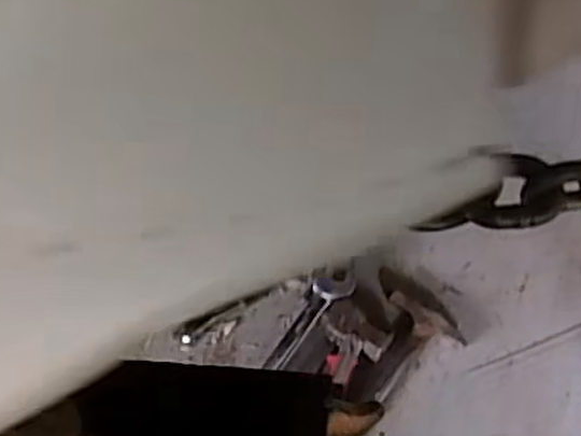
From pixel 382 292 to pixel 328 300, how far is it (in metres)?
0.075

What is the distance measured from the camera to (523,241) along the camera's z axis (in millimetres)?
924

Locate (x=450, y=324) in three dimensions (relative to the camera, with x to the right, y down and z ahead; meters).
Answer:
(0.176, 0.117, 0.883)

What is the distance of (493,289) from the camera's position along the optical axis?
908mm

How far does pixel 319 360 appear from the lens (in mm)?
867

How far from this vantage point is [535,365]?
0.871m

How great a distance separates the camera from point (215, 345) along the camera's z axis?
91.1cm

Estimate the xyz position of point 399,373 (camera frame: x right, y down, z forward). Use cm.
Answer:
(11.9, 16.9, 87.3)

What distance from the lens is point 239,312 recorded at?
0.926 m

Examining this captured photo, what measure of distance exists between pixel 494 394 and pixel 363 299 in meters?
0.180

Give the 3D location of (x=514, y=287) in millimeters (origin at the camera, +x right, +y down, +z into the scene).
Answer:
(254, 79, 908)

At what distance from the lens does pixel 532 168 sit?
430mm

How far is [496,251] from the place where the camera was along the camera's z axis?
3.021 feet

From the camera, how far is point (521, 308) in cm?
89.8

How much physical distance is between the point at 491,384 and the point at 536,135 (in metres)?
0.305
